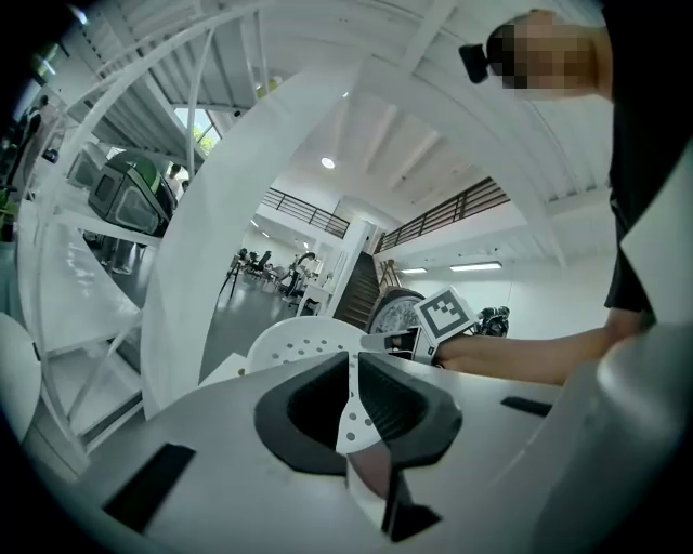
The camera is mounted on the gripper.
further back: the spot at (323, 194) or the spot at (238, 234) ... spot at (323, 194)
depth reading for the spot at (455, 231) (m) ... 2.66
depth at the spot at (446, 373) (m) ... 0.06
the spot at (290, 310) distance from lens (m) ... 3.44
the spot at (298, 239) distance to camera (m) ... 5.98
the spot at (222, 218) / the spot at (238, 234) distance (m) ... 0.15
